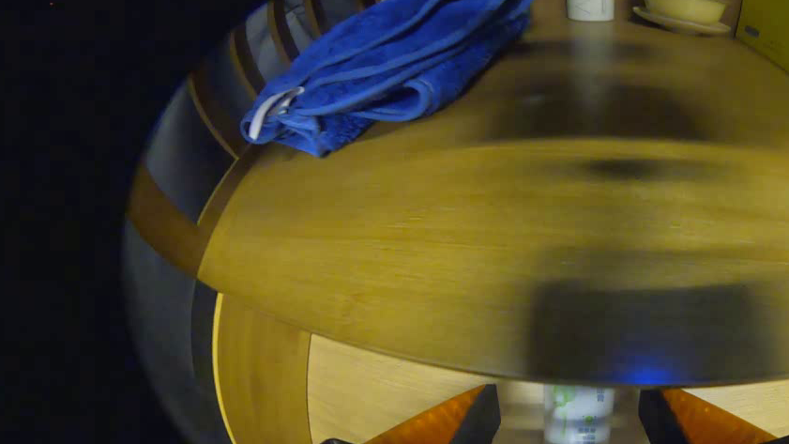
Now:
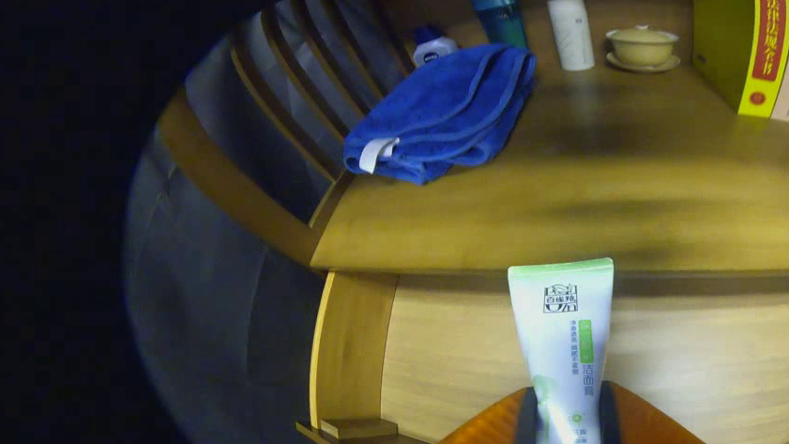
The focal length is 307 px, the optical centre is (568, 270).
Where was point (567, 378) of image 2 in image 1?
moved
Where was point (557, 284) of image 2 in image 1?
moved
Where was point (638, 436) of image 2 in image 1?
on the gripper
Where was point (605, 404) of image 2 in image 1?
on the gripper
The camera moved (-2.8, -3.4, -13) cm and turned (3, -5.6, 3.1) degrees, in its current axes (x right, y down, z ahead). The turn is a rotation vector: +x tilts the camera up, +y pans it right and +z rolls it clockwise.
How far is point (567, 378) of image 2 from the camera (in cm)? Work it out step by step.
Same point in image 1: it moved, so can't triangulate
Estimated depth ≈ 11.9 cm
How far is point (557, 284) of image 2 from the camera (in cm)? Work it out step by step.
Same point in image 1: it moved, so can't triangulate
Estimated depth ≈ 11.8 cm
